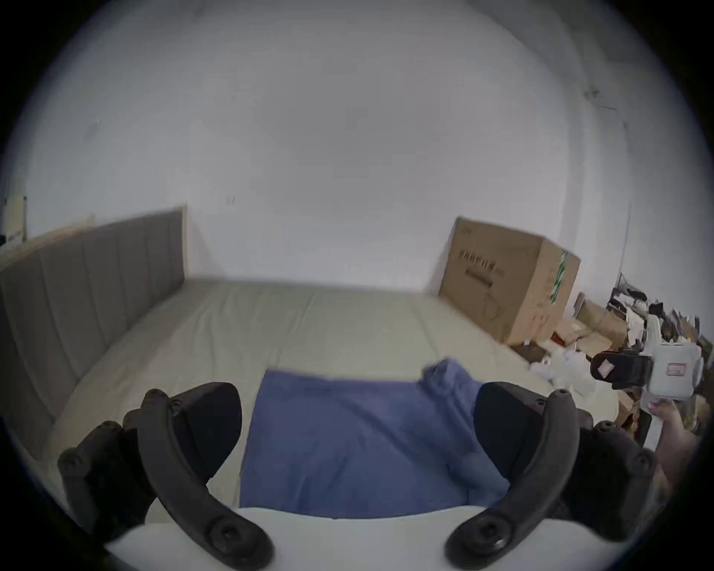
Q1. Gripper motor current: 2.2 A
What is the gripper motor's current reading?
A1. 2.2 A

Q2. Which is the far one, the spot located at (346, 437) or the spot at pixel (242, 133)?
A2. The spot at pixel (242, 133) lies farther out.

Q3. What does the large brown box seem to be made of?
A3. Cardboard

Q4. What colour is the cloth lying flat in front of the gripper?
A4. Blue

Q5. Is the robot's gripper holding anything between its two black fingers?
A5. No, it's empty

